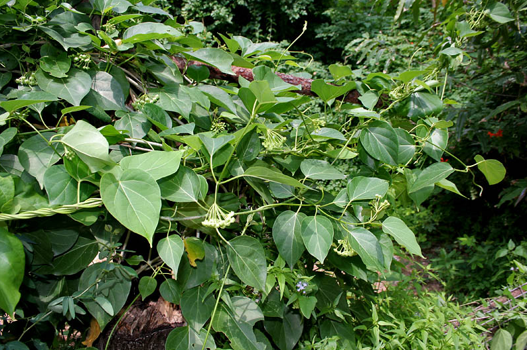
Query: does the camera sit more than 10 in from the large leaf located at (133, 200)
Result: yes
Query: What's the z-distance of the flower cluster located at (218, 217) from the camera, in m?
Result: 0.701 m
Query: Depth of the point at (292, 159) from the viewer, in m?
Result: 0.838 m
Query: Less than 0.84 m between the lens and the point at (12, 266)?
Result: yes
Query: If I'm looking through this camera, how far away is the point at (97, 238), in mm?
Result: 742 mm
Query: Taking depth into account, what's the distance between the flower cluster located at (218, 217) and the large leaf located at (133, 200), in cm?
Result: 16.3 cm
